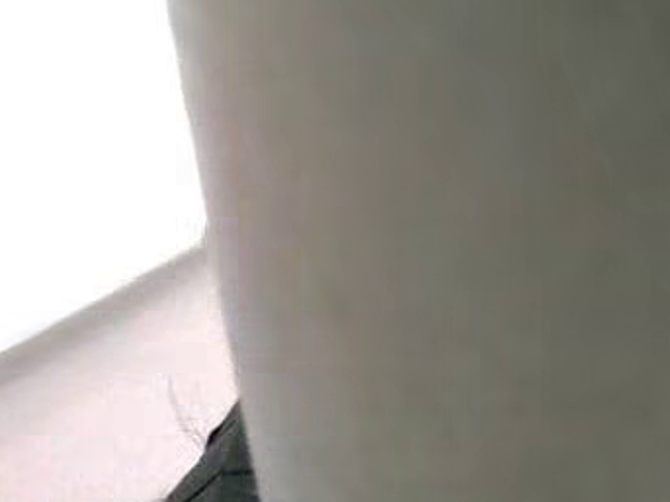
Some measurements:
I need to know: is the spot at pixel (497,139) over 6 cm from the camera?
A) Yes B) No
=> B)
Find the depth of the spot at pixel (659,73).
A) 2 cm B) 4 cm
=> B)
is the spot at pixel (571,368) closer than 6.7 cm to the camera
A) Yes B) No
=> A)
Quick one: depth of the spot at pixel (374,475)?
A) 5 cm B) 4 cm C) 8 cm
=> A)
